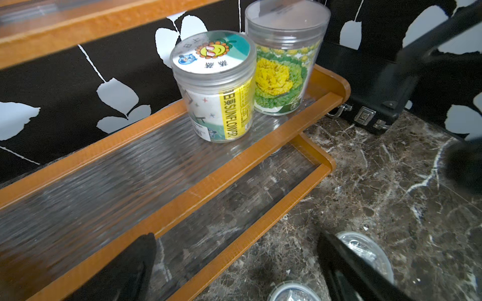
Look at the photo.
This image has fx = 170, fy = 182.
Input: Operator question: how far should I jog the arm left/right and up/down to center on the can @ (213, 59)? No need to be exact. Don't use digits.
Output: Two centimetres to the left, eight centimetres up
Input: With 13 centimetres more along my pointing direction, would I still be short of the can @ (213, 59)?
Output: No
